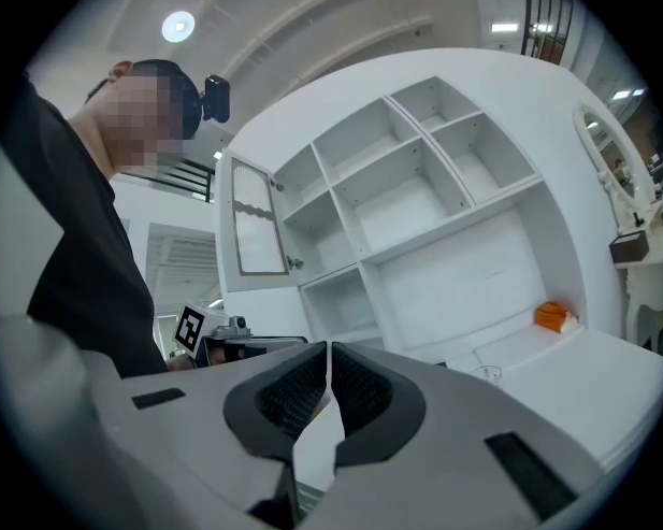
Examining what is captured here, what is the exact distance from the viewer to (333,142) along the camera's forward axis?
2.330 ft

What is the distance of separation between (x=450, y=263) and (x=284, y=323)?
0.995m

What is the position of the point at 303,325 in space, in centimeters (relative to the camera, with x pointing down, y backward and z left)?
(36.2, -93.6, 16.8)

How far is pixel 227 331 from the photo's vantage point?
0.201 meters

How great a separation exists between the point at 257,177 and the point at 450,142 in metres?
0.859

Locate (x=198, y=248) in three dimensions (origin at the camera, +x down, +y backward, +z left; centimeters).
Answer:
(-23.4, -194.9, 191.0)

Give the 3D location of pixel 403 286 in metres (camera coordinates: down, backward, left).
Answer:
(0.097, -0.693, -0.324)

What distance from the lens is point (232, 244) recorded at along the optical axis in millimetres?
473

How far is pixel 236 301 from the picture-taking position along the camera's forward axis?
1.331 metres

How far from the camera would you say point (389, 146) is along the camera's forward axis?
73.2 centimetres

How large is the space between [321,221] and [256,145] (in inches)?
52.44

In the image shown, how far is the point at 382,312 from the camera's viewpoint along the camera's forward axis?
538mm

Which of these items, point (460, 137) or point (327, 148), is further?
point (327, 148)

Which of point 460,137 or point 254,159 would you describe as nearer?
point 460,137

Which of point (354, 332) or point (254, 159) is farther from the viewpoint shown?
point (254, 159)

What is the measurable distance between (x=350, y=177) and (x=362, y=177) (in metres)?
0.053

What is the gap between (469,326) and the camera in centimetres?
53.5

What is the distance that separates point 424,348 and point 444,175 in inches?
27.41

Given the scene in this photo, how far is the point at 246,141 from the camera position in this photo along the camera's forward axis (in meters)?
1.504

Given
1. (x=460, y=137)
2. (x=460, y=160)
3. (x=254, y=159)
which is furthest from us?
(x=254, y=159)

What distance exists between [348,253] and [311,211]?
0.281 meters

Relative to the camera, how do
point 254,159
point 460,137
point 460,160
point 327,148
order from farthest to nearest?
point 254,159, point 327,148, point 460,160, point 460,137

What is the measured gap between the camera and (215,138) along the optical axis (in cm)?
234.7
